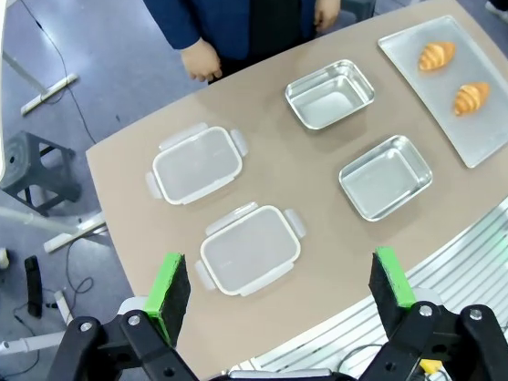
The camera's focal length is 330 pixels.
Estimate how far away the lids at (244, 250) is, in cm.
68.9
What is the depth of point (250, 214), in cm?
68.1
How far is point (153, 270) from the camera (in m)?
0.648
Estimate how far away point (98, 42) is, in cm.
192.5
